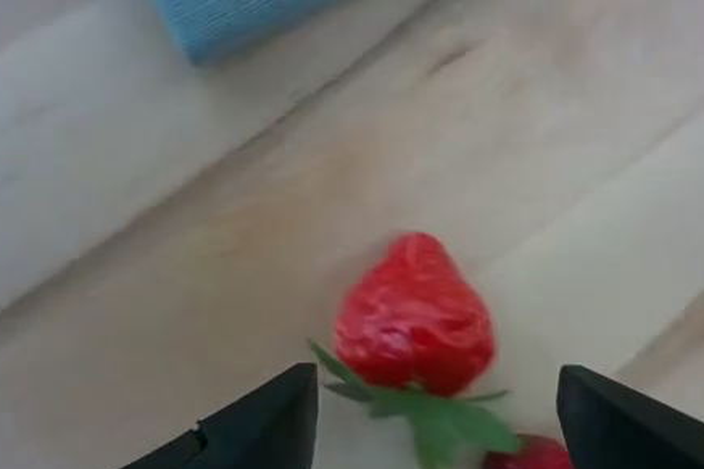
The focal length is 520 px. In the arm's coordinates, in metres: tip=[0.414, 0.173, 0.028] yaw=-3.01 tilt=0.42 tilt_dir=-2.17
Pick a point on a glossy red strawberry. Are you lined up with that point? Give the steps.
Glossy red strawberry: pixel (414, 316)
Going straight down, the gripper lands at: (440, 385)
Offset right in the picture ≈ -0.009 m
Offset up in the picture ≈ 0.015 m
Picture right, in the arm's axes = (cos(yaw), sin(yaw)) = (cos(-3.01), sin(-3.01)) = (-0.991, -0.131)
Picture up, in the arm's axes = (-sin(yaw), cos(yaw)) = (0.131, -0.991)
Move = offset right * picture right + offset up * picture up = -0.009 * (-0.991, -0.131) + 0.015 * (0.131, -0.991) = (0.011, -0.014) m
Goal = tip + move = (0.414, 0.173) + (0.011, -0.014) = (0.425, 0.159) m
Distance to move = sqrt(0.011^2 + (-0.014)^2) = 0.018 m
Lined up (within 0.02 m)? 0.018 < 0.02, so yes
